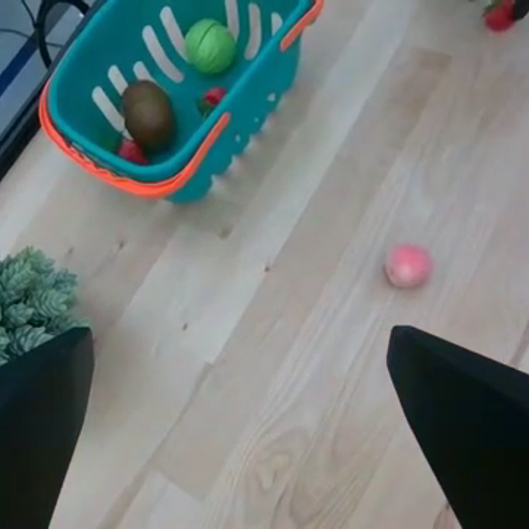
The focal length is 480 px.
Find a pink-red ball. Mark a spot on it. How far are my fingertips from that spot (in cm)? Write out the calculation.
Where the fingertips would meet: at (245, 352), depth: about 11.0 cm
Pink-red ball: at (409, 265), depth: about 35.3 cm
Ahead = object depth - fingertip depth = 35.3 - 11.0 = 24.3 cm
Right of the fingertips: about 14.4 cm
Down from the fingertips: about -2.2 cm
Total distance = sqrt(ahead^2 + right^2 + down^2) = sqrt(24.3^2 + 14.4^2 + (-2.2)^2) = 28.3 cm
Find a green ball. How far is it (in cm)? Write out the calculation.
Pixel: (209, 38)
Edges: (187, 47), (235, 47)
Apparent size = 235 - 187 = 48 px
True size: about 4.7 cm
Depth = focal length * true size / apparent size = 480 * 4.7 / 48 = 47.0 cm
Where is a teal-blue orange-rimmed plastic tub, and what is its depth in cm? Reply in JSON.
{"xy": [128, 49], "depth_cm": 44.2}
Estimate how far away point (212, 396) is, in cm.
37.9
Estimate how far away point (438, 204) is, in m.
0.386
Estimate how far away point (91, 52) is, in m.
0.412
